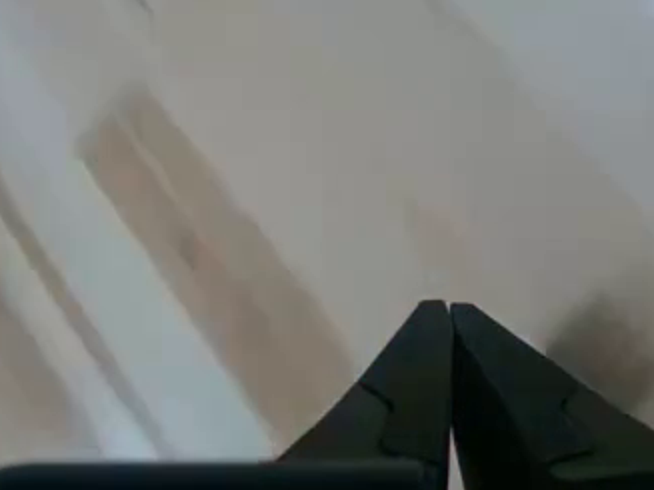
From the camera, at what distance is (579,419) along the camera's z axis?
6.6 cm

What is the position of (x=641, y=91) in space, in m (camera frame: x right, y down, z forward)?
(0.087, -0.042, 0.171)

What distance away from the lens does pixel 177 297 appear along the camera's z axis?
23.8 cm

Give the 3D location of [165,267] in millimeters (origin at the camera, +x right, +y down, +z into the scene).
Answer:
(-57, 8, 239)

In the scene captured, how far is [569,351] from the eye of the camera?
0.605ft

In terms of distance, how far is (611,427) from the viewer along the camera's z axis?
6.4cm

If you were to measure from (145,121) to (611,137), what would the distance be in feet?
0.518

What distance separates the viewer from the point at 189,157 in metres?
0.232

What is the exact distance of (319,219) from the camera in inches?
8.40

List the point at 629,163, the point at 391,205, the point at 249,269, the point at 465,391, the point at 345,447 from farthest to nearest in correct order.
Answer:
the point at 249,269 > the point at 391,205 > the point at 629,163 > the point at 465,391 > the point at 345,447

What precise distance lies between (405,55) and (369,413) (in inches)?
5.95

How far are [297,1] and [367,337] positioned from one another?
11.1cm

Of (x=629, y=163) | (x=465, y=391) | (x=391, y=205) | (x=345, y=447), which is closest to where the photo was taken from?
(x=345, y=447)

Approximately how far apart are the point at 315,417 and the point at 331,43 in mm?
122

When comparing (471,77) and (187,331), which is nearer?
(471,77)

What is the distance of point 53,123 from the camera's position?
0.255m

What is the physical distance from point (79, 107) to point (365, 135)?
114mm

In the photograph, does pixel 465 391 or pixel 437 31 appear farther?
pixel 437 31

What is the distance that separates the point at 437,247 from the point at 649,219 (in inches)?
2.41

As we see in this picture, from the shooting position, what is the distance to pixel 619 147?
17.5 centimetres

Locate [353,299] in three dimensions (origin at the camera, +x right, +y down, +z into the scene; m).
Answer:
(0.009, 0.017, 0.211)

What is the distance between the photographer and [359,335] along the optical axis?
211mm

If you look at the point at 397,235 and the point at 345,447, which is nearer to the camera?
the point at 345,447
